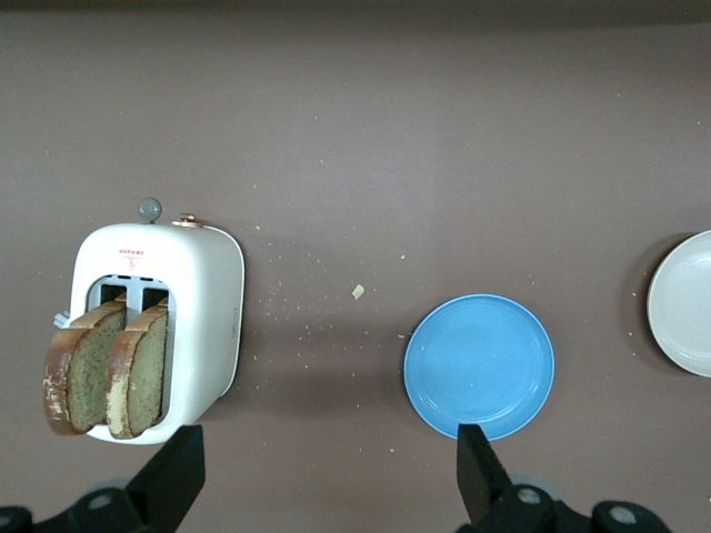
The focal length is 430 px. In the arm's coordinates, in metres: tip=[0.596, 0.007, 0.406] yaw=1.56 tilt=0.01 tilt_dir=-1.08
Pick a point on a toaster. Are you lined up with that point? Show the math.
Toaster: at (172, 322)
Where the gripper would land: (355, 288)
Error right in the picture: about -0.176 m
Error up in the picture: about -0.010 m
Picture right, in the arm's axes = (cos(yaw), sin(yaw)) = (cos(1.56), sin(1.56)) = (0.011, 1.000)
Picture up, in the arm's axes = (-sin(yaw), cos(yaw)) = (-1.000, 0.011)
Move = error right * picture right + error up * picture up = -0.176 * (0.011, 1.000) + (-0.010) * (-1.000, 0.011) = (0.008, -0.176) m
New position = tip + move = (0.596, 0.007) + (0.008, -0.176) = (0.604, -0.169) m
Length of the move = sqrt(0.008^2 + (-0.176)^2) = 0.176 m
Lined up (within 0.02 m)? 0.176 >= 0.02, so no
